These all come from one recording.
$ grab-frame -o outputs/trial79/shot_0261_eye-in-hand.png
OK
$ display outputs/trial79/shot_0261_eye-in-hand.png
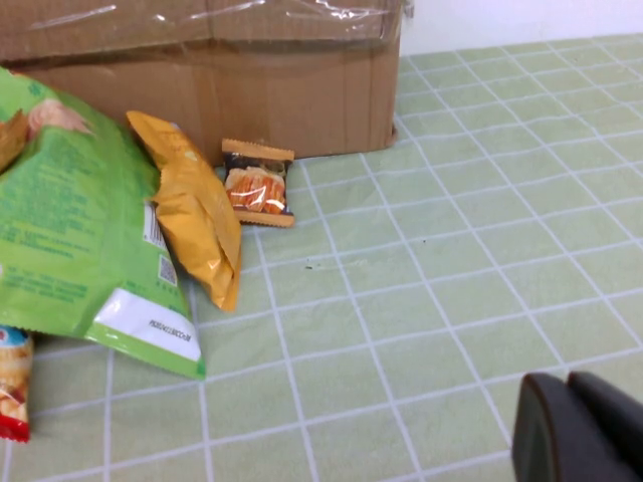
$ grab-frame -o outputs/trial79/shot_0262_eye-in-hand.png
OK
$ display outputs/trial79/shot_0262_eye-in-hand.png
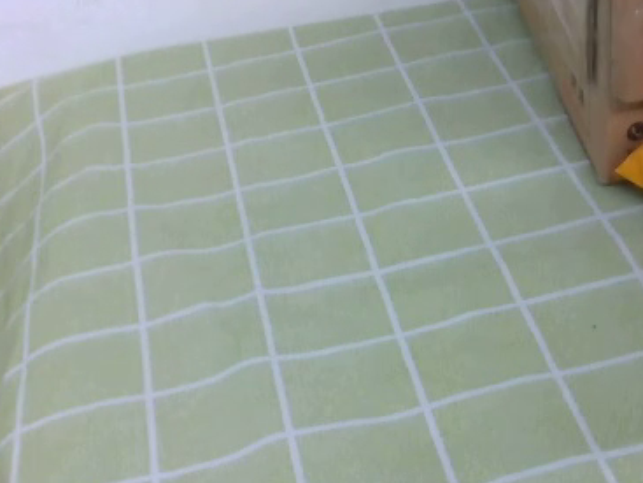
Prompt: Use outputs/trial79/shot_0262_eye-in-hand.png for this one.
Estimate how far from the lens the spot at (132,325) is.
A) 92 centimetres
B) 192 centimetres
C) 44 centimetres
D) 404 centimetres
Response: C

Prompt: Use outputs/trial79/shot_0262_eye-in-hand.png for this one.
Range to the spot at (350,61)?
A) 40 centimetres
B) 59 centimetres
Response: B

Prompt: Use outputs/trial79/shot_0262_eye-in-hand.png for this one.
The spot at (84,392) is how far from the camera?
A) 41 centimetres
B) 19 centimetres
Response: A

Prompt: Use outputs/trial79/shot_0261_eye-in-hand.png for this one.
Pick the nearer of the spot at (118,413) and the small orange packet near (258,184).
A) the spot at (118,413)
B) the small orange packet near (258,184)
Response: A

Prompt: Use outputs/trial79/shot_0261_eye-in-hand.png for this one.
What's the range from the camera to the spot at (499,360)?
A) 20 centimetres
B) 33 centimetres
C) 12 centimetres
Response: B

